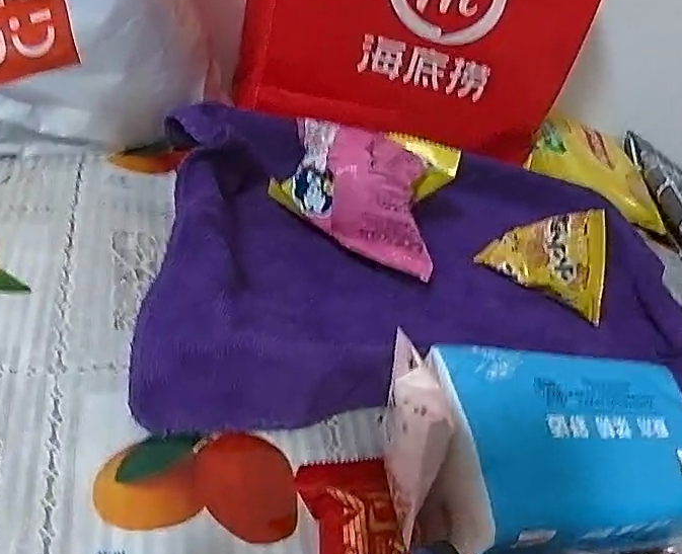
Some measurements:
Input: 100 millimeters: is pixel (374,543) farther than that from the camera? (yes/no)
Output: Yes.
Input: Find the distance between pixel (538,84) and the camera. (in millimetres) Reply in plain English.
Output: About 439 millimeters.
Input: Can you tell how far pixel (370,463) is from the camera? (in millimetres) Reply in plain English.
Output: 245 millimeters.
